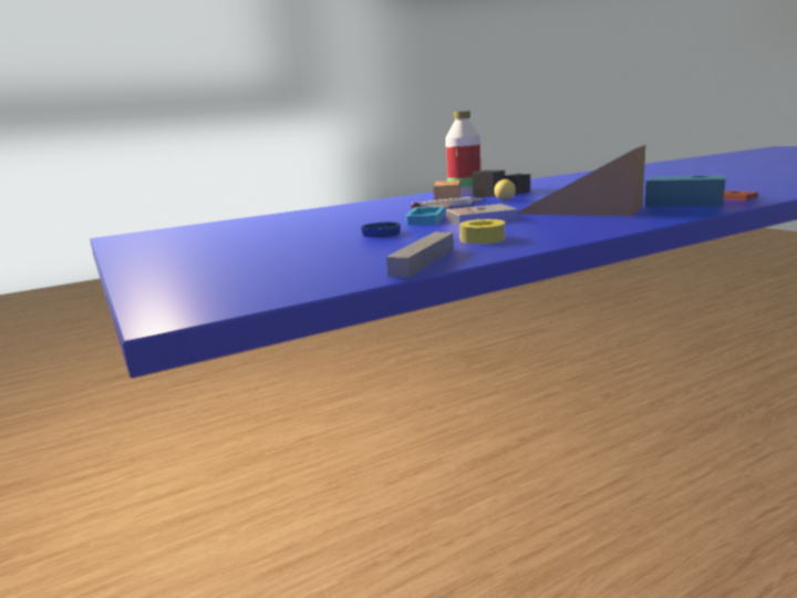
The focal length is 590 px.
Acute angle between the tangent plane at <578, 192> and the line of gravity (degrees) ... 0°
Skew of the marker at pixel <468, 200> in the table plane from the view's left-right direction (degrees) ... 16°
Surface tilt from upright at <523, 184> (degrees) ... 0°
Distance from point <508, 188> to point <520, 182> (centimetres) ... 10 cm
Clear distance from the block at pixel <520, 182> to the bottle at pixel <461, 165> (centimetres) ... 5 cm
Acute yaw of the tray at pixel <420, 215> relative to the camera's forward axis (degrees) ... 13°
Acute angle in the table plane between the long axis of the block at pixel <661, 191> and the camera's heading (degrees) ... 62°
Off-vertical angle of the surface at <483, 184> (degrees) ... 0°
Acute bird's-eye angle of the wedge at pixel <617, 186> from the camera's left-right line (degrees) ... 31°
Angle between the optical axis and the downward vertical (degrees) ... 74°
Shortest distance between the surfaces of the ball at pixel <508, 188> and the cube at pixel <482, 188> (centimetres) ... 4 cm
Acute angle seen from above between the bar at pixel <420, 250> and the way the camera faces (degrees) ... 26°
